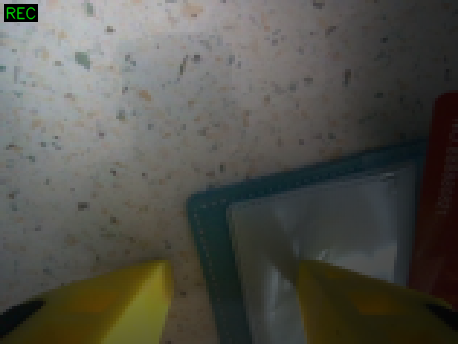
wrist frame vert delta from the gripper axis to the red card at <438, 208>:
1.0 in up
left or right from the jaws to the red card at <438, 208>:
right
